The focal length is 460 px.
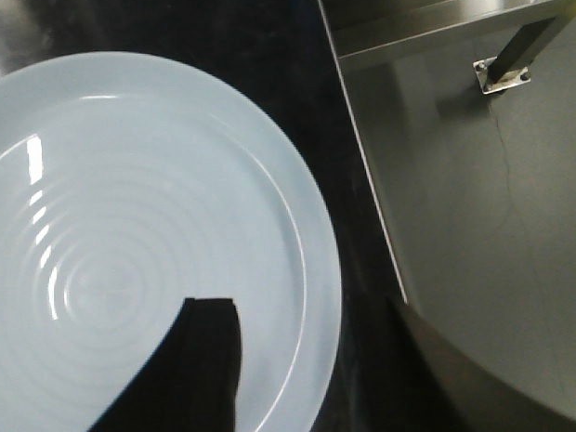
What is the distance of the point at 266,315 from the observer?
17.8 cm

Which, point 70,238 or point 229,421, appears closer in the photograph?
point 229,421

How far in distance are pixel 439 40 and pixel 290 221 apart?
1.854 ft

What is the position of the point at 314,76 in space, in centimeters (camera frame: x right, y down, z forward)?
(1.1, -5.9, 19.3)

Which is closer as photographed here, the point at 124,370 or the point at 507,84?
the point at 124,370

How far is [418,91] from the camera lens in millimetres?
946

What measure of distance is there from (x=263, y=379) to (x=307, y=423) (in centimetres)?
2.3

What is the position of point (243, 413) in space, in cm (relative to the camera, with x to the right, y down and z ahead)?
(-1.6, 7.2, 17.2)

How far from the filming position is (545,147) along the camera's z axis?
0.898 meters

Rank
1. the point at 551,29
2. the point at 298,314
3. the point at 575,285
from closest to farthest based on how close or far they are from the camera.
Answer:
the point at 298,314 → the point at 551,29 → the point at 575,285

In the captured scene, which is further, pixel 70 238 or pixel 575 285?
pixel 575 285

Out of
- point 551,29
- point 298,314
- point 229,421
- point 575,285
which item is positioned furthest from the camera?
point 575,285

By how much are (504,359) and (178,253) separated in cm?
84.0

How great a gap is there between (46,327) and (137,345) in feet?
0.122

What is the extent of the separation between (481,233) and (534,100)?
284 millimetres

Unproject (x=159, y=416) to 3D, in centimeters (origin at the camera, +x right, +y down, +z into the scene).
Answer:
(-2.0, 3.2, 7.4)

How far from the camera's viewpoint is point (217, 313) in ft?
0.330

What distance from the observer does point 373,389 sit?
83mm

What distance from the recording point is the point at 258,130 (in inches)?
7.12

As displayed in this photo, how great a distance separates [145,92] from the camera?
0.191 m

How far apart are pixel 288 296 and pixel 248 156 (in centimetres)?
5.8

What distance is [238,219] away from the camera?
184 mm

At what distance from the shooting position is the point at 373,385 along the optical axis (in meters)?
0.083
